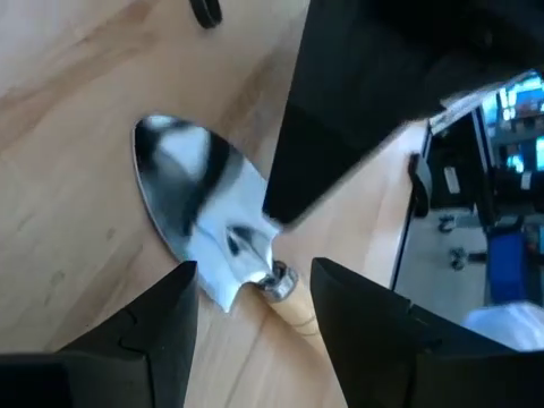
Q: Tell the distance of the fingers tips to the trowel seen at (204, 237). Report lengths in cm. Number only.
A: 2
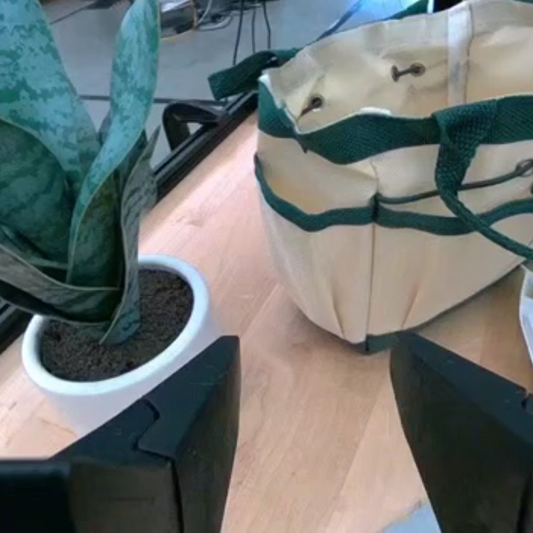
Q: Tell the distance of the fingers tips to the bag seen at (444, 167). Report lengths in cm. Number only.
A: 12
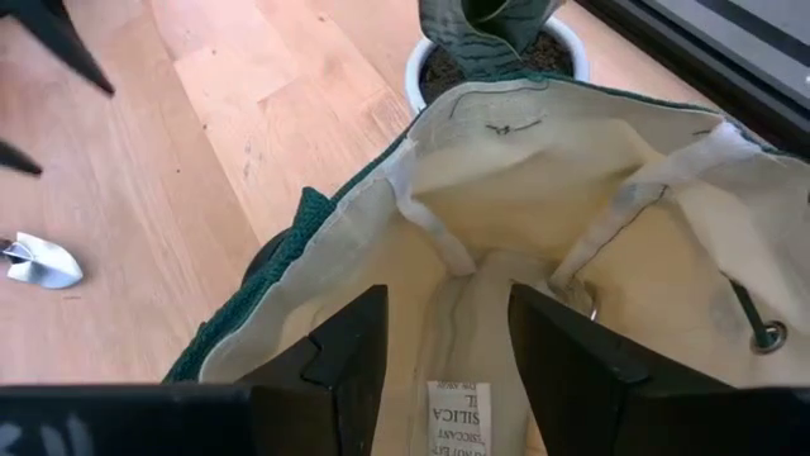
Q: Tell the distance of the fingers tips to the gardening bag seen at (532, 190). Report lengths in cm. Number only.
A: 6
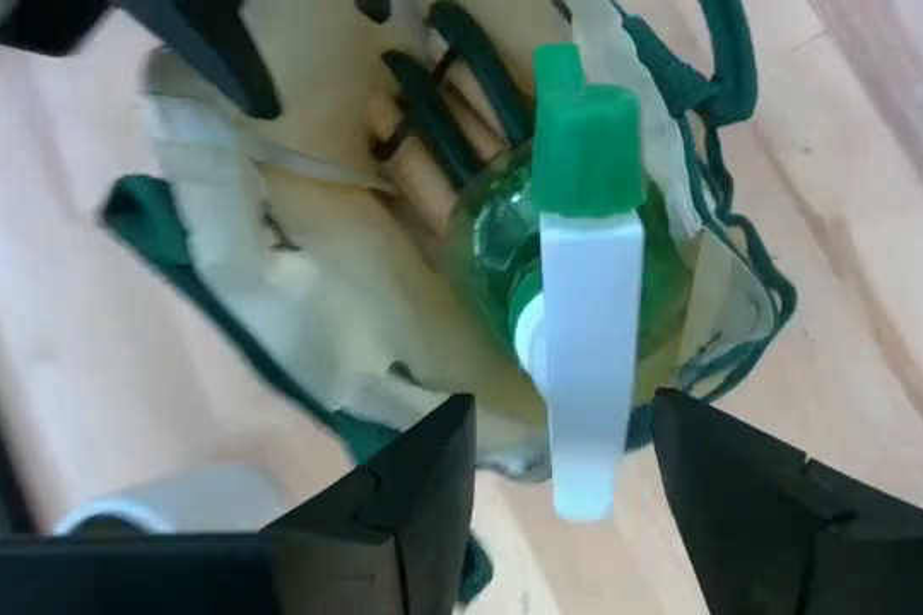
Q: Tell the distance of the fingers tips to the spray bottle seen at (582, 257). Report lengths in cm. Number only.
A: 4
